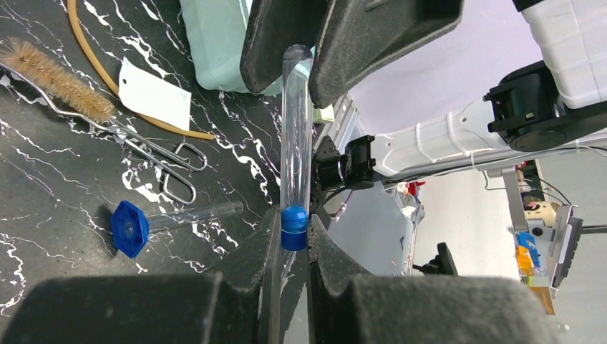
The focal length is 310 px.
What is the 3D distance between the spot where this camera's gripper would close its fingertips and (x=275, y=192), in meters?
0.39

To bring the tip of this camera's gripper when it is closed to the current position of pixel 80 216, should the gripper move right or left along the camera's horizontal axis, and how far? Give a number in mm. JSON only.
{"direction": "left", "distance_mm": 211}

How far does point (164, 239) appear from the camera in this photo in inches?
14.27

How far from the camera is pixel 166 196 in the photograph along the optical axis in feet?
1.23

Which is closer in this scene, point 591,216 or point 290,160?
point 290,160

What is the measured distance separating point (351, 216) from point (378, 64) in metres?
0.64

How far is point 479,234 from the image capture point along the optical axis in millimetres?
2387

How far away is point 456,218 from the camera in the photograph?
8.348ft

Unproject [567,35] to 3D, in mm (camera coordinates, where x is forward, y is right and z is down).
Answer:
(257, 227, -117)

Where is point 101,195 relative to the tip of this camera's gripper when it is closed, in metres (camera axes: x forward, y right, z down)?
(0.168, -0.201, 0.003)

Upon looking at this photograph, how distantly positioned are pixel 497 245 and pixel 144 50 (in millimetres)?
2626

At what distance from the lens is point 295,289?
0.53 metres

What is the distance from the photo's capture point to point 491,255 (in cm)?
225.6

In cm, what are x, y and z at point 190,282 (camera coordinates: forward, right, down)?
(3.3, -1.2, 1.2)

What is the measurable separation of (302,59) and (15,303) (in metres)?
0.31

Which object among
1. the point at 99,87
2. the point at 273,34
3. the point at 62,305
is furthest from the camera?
the point at 99,87

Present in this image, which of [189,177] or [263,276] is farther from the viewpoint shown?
[189,177]

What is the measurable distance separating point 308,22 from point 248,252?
10.3 cm

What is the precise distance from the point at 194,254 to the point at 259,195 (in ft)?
0.48

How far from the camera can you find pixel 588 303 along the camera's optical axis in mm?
2022

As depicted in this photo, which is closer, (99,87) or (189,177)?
(99,87)

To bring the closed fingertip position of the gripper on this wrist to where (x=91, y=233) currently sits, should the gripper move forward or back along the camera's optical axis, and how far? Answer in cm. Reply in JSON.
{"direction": "forward", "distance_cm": 15.5}

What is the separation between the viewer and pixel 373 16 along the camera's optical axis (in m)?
0.11

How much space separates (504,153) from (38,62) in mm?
800

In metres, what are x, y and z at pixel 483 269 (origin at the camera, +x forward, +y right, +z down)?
(2.206, 1.335, 0.681)

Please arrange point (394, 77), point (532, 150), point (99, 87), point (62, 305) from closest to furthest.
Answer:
point (62, 305)
point (99, 87)
point (532, 150)
point (394, 77)

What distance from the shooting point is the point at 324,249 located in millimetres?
93
